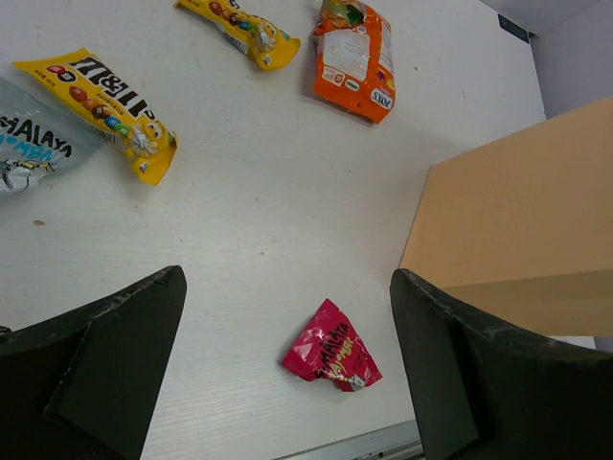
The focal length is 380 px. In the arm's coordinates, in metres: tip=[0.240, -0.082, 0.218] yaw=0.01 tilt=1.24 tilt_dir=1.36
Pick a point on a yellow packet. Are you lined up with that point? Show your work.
Yellow packet: at (86, 85)
Going straight down, the gripper lands at: (164, 312)
Error right in the picture ~ -0.086 m
Error up in the picture ~ 0.167 m
Picture right, in the arm's axes = (cos(yaw), sin(yaw)) = (cos(0.01), sin(0.01)) = (1.000, 0.010)
Picture up, in the arm's axes = (-sin(yaw), cos(yaw)) = (-0.010, 1.000)
Move = error right * picture right + error up * picture up = -0.086 * (1.000, 0.010) + 0.167 * (-0.010, 1.000) = (-0.088, 0.166) m
Goal = tip + move = (0.240, -0.082) + (-0.088, 0.166) = (0.152, 0.084) m
Length of the move = sqrt((-0.088)**2 + 0.166**2) = 0.188 m
Lined up (within 0.02 m)? 0.188 >= 0.02, so no
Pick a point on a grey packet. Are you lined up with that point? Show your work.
Grey packet: at (45, 139)
Going straight down, the gripper lands at: (164, 312)
Error right in the picture ~ -0.107 m
Error up in the picture ~ 0.125 m
Picture right, in the arm's axes = (cos(yaw), sin(yaw)) = (cos(0.01), sin(0.01)) = (1.000, 0.010)
Picture up, in the arm's axes = (-sin(yaw), cos(yaw)) = (-0.010, 1.000)
Move = error right * picture right + error up * picture up = -0.107 * (1.000, 0.010) + 0.125 * (-0.010, 1.000) = (-0.108, 0.124) m
Goal = tip + move = (0.240, -0.082) + (-0.108, 0.124) = (0.132, 0.042) m
Length of the move = sqrt((-0.108)**2 + 0.124**2) = 0.164 m
Lined up (within 0.02 m)? 0.164 >= 0.02, so no
